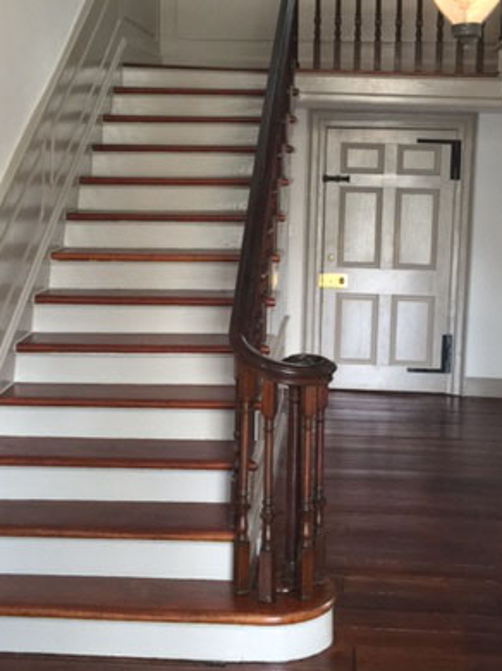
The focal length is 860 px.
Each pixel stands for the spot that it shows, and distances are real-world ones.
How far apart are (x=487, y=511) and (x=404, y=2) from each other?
4450 mm

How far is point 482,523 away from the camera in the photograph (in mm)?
3914

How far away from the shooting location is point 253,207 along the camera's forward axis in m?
3.26

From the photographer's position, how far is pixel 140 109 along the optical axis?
5208 mm

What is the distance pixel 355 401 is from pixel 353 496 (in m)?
1.95

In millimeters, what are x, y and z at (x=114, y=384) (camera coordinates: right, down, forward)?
(-589, 209, 3770)

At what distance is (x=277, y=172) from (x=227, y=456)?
1.50 meters

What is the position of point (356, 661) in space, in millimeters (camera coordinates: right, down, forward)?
(339, 1036, 2808)

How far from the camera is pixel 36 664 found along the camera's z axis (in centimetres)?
280

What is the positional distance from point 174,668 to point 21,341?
166cm

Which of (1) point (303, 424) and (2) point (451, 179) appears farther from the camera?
(2) point (451, 179)

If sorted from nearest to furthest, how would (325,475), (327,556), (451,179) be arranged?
(327,556) < (325,475) < (451,179)

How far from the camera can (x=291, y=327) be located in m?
6.29

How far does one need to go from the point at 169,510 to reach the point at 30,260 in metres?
1.43

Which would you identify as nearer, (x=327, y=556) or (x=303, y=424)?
(x=303, y=424)

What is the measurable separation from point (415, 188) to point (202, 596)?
403 cm

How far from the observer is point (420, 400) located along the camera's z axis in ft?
20.5

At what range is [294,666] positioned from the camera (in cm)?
278

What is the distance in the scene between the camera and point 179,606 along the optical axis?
283cm

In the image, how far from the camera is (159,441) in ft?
11.5

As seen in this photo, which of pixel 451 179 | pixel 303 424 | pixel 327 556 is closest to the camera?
pixel 303 424

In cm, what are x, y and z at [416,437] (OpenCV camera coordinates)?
(101, 62, 525)

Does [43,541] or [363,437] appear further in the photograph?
[363,437]
